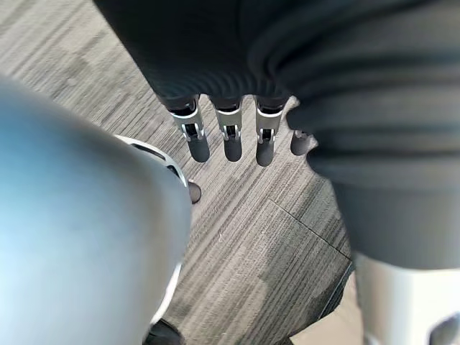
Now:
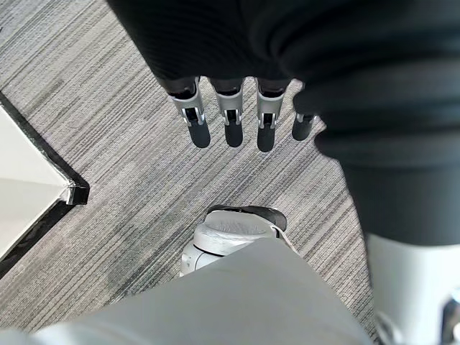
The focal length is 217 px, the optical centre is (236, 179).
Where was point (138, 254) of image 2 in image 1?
hidden
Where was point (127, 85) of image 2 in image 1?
[18, 69]
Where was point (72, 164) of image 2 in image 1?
out of view
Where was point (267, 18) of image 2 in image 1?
on the gripper
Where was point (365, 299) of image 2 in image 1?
[276, 248]
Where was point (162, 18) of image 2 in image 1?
on the gripper
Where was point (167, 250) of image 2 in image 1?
hidden
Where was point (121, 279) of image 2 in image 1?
hidden
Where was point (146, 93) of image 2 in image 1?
[42, 76]
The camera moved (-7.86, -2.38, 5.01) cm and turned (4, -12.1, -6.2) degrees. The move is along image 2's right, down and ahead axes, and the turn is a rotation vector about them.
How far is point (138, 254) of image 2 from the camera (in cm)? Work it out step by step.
Same point in image 1: hidden, so can't triangulate
Depth: about 48.4 cm
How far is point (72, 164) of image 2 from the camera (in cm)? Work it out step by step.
Same point in image 1: out of view, so can't triangulate
Depth: about 50.5 cm
